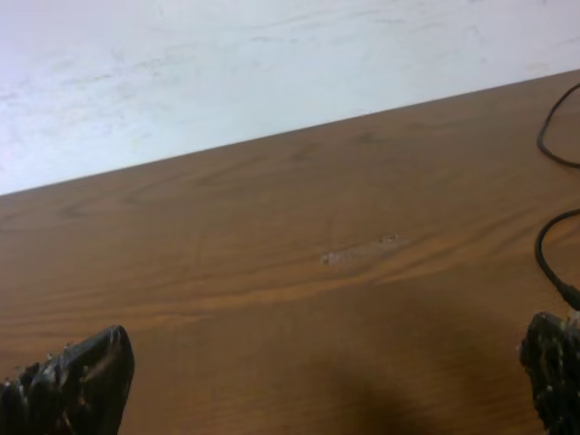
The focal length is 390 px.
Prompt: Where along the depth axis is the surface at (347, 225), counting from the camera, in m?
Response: Approx. 0.399 m.

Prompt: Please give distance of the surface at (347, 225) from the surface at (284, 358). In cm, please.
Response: Approx. 15.8 cm.

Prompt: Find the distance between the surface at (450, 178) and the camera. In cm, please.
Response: Approx. 42.1 cm.

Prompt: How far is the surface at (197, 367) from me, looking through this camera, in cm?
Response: Approx. 30.3 cm.

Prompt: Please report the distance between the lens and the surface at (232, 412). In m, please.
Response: Approx. 0.267 m.

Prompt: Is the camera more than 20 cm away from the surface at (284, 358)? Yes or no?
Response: Yes.

